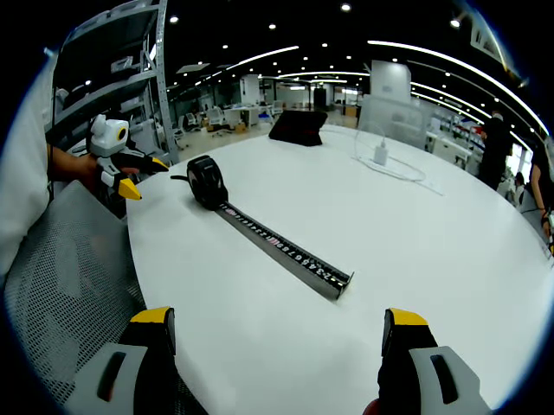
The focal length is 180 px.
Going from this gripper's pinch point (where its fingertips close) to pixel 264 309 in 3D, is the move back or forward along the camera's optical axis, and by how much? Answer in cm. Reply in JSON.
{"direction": "forward", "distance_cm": 3.7}

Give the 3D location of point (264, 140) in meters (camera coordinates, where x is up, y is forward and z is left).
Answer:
(0.319, 0.681, 0.062)

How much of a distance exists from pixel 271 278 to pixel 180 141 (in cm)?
471.0

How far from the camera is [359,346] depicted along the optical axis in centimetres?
12.5

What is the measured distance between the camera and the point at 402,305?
5.90 inches

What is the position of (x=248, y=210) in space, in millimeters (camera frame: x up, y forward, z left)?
(16, 295, 51)

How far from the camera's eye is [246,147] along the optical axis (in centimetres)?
60.6

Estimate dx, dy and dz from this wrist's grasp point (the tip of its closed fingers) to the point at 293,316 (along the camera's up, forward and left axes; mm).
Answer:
(-30, 31, -9)

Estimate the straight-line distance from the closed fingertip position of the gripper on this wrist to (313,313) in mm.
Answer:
51

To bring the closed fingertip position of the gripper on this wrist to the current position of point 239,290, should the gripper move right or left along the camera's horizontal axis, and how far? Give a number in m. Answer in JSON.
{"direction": "left", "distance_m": 0.047}

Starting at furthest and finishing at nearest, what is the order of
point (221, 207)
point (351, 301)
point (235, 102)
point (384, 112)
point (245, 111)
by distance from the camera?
point (235, 102) > point (245, 111) > point (384, 112) > point (221, 207) > point (351, 301)

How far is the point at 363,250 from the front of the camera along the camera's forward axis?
0.219 metres

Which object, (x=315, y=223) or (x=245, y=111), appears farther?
(x=245, y=111)

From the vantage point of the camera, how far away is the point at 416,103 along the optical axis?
3459 millimetres

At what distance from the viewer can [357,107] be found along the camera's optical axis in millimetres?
4495

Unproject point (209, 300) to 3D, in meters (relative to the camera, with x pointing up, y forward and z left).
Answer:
(-0.084, 0.169, 0.074)

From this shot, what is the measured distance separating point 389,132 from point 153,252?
128.3 centimetres

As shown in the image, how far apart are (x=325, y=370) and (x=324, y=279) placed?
0.298 feet

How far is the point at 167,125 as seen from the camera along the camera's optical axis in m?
0.757

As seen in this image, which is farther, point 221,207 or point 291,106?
point 291,106

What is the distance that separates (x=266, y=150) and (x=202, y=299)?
499mm

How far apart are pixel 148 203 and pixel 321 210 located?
0.370 meters

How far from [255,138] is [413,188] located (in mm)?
616

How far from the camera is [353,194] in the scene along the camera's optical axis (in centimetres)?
32.8

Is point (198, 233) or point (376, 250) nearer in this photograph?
point (376, 250)

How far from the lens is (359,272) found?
19.2 centimetres

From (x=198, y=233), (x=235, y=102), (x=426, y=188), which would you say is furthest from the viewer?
(x=235, y=102)
